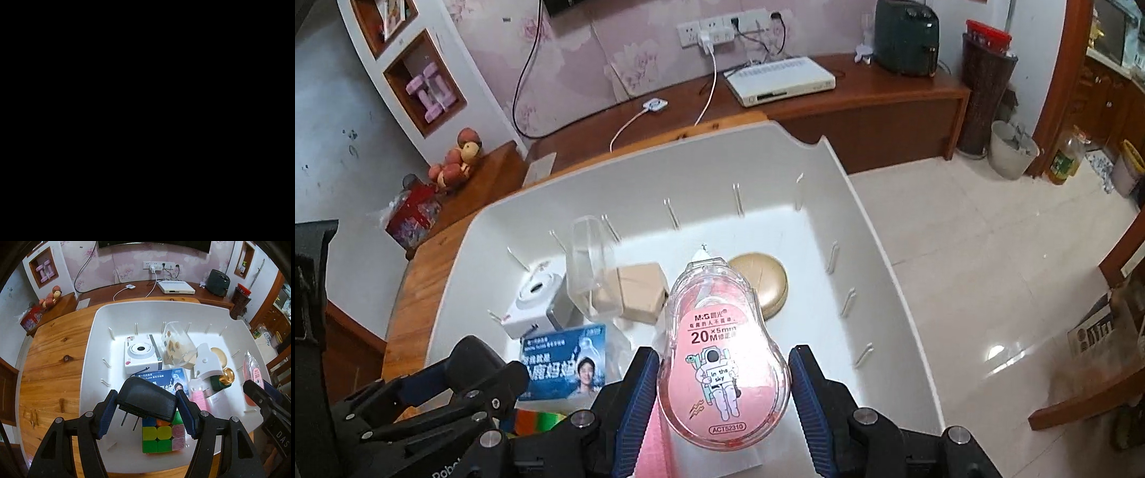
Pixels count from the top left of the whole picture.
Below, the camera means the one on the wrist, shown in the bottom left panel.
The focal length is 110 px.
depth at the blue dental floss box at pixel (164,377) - 0.169 metres
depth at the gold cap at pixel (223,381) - 0.167 metres
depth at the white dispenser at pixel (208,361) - 0.182 metres
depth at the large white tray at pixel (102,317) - 0.175 metres
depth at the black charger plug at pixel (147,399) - 0.095 metres
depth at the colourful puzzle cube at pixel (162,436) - 0.113 metres
